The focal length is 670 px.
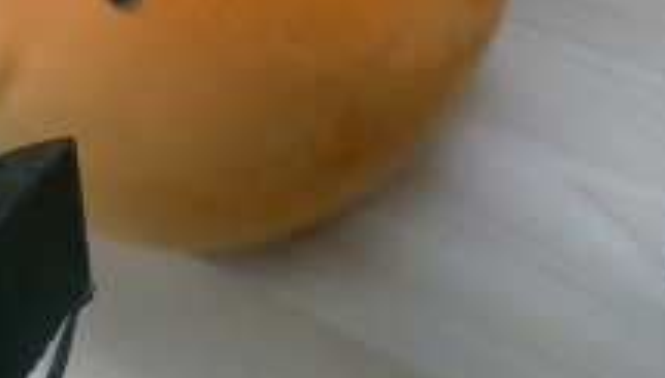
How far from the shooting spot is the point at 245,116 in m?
0.130

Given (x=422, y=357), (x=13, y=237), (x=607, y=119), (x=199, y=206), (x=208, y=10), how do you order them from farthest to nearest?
(x=607, y=119) → (x=422, y=357) → (x=199, y=206) → (x=208, y=10) → (x=13, y=237)

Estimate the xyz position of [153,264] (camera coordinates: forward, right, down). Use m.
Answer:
(0.205, -0.054, 0.022)

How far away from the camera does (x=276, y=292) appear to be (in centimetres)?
20.0

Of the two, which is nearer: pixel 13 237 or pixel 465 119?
pixel 13 237

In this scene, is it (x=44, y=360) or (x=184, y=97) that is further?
(x=44, y=360)

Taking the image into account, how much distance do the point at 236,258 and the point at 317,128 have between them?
0.080m

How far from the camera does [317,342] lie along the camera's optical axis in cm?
19.5

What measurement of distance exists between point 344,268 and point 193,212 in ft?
0.228

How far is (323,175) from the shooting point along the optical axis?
0.481ft

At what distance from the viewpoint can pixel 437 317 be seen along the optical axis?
0.196 meters

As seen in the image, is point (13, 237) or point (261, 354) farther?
point (261, 354)

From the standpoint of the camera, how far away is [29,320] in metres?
0.078

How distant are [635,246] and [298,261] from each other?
0.326 ft

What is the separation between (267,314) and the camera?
198mm

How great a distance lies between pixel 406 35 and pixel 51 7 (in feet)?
0.228

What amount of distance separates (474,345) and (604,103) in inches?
3.52

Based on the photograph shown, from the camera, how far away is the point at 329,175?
0.147m

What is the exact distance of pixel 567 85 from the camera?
0.721 feet

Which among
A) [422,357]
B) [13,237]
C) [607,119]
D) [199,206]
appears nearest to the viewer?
[13,237]

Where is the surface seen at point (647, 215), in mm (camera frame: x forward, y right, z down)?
(203, 94, 8)

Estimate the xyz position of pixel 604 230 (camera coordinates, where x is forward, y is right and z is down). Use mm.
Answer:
(202, 81, 12)

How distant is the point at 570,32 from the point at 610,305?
9.2 centimetres
